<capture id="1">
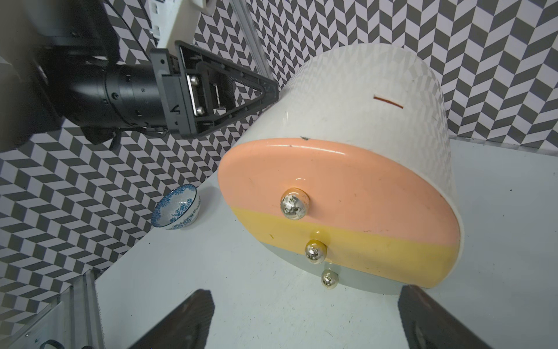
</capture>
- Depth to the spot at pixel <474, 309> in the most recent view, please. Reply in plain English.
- I'd estimate 23.9 centimeters.
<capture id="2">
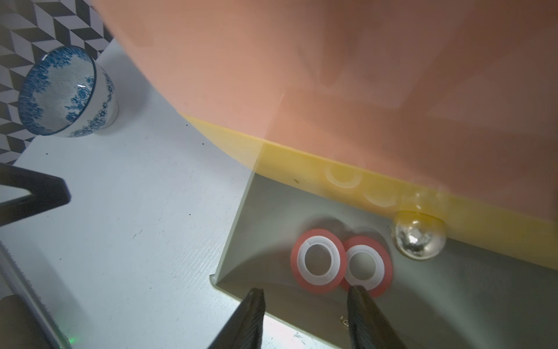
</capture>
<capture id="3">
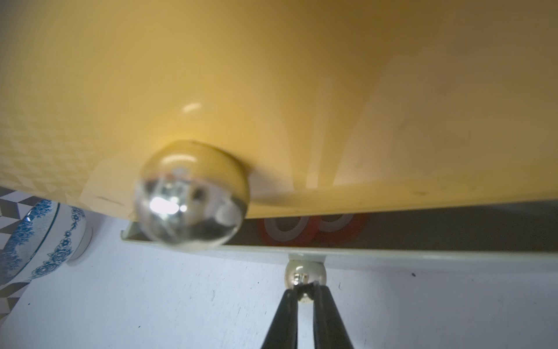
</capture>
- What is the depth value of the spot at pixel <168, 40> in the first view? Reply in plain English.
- 15.3 centimeters.
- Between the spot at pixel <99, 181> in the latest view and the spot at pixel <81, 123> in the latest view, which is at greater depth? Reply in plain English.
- The spot at pixel <99, 181> in the latest view.
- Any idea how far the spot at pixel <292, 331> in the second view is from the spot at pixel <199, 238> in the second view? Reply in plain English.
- The distance is about 14.9 centimeters.
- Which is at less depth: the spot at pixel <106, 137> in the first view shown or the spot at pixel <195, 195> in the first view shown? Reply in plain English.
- Should be the spot at pixel <106, 137> in the first view shown.
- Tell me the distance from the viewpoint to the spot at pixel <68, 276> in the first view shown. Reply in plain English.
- It's roughly 48.1 centimeters from the lens.
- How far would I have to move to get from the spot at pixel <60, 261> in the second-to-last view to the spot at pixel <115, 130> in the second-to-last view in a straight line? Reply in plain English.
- The distance is about 18.9 centimeters.
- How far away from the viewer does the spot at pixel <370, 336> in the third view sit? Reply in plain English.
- Depth: 13.0 centimeters.
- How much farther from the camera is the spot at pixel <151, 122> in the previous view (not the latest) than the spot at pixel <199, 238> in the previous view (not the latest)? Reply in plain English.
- The gap is 4.8 centimeters.
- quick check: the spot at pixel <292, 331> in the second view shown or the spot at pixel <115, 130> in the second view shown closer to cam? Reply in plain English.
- The spot at pixel <292, 331> in the second view shown, I think.
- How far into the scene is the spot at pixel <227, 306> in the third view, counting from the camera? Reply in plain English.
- Its depth is about 17.0 centimeters.
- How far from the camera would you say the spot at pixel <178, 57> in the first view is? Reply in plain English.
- Close to 15.3 centimeters.
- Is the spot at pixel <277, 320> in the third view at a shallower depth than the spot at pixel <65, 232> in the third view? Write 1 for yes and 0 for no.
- 1
